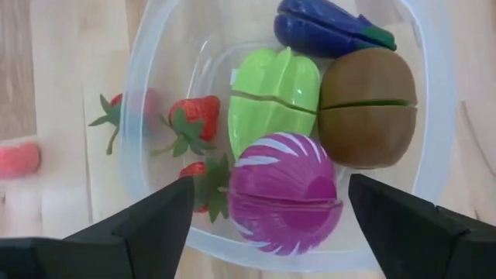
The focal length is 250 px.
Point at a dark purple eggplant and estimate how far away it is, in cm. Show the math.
Location: (329, 28)
Endpoints: (274, 29), (384, 29)
Apparent span = 384 - 274 = 110 px
Actual span ≈ 6.6 cm
Distance from the camera = focal length * actual span / apparent span = 250 * 6.6 / 110 = 15.0 cm
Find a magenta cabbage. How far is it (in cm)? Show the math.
Location: (283, 192)
Endpoints: (269, 135), (296, 253)
Apparent span = sqrt((296 - 269)^2 + (253 - 135)^2) = 121 px
Actual span ≈ 5.2 cm
Distance from the camera = focal length * actual span / apparent span = 250 * 5.2 / 121 = 10.7 cm
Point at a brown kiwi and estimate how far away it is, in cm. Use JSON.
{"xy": [368, 108], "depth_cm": 12.1}
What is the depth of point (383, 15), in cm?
17.8
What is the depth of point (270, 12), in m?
0.188
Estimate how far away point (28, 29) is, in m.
0.215
